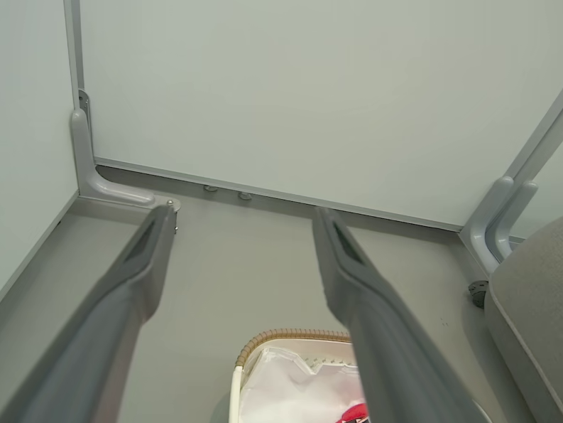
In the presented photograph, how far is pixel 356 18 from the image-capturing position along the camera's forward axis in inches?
24.59

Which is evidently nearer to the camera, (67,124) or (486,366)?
(67,124)

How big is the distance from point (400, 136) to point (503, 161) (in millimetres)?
250

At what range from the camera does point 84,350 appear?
0.198ft

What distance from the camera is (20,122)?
417mm

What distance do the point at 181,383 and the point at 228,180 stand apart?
17.60 inches

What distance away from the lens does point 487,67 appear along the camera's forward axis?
2.292ft

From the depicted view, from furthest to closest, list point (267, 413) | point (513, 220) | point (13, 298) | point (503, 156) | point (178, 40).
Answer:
point (513, 220) → point (503, 156) → point (178, 40) → point (13, 298) → point (267, 413)

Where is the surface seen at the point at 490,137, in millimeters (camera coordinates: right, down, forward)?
(444, -159, 790)

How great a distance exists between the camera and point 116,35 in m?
0.599

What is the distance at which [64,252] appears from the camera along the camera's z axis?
24.72 inches

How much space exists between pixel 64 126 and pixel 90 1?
236 millimetres

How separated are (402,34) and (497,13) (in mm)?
165

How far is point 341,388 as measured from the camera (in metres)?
0.519

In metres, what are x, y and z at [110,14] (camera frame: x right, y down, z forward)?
(-0.309, -0.360, 0.576)

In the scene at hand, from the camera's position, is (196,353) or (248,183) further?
(248,183)

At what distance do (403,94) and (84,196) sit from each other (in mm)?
675

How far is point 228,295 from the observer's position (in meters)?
0.669

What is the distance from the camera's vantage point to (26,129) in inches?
17.05

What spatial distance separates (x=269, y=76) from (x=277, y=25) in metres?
0.093

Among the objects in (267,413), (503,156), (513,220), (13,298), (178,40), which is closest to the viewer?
(267,413)

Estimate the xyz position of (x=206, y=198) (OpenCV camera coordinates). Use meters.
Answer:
(-0.192, -0.034, 0.871)

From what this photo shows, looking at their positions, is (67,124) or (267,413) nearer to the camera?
(267,413)
